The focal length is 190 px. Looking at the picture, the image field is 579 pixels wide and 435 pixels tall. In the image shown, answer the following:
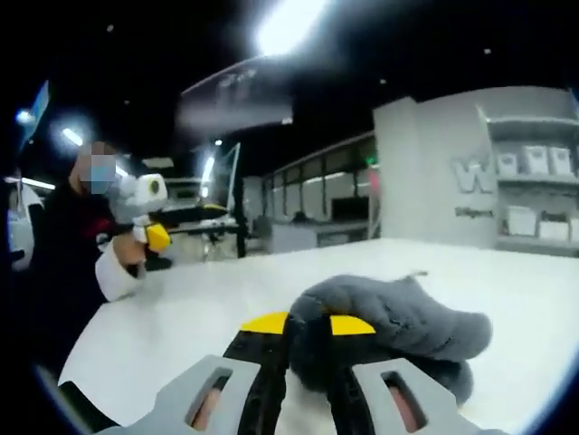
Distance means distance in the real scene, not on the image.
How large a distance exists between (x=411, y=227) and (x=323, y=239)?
123.9 centimetres

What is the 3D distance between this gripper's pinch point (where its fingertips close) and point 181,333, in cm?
19.7

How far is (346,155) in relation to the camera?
3.94 meters

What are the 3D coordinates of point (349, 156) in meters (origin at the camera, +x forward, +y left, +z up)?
(3.871, -1.035, 1.501)

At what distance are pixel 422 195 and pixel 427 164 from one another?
44.2 cm

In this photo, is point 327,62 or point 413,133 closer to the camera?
point 327,62

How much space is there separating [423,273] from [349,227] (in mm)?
2140

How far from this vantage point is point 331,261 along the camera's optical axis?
23.13 inches

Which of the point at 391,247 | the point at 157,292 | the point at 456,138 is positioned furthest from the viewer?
the point at 456,138

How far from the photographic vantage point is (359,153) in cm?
366.1

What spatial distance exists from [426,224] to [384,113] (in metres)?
1.77

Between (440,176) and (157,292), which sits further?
(440,176)

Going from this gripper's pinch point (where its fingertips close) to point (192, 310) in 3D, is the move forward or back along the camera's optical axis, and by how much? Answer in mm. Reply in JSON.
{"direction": "forward", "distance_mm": 123}

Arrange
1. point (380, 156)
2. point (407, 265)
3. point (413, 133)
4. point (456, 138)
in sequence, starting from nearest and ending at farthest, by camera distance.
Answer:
point (407, 265) < point (456, 138) < point (413, 133) < point (380, 156)

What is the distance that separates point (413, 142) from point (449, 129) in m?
0.60

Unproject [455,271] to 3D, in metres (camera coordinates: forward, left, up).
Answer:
(0.388, -0.418, -0.124)

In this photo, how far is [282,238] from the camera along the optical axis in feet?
8.63

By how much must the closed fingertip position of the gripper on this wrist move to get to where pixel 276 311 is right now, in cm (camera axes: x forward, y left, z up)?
(14.9, 5.1, -7.8)

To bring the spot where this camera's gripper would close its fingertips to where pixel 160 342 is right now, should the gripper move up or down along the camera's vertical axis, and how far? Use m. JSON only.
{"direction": "down", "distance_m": 0.087}

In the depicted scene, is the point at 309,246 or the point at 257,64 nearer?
the point at 257,64

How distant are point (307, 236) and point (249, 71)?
192.2cm

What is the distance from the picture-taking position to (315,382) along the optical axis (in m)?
0.13

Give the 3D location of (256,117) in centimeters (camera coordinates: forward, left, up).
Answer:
(53.7, 14.6, 35.0)

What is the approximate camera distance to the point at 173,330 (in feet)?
0.61

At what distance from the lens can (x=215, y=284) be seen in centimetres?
37.7

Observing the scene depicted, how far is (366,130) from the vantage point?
342.9 cm

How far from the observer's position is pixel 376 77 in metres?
1.93
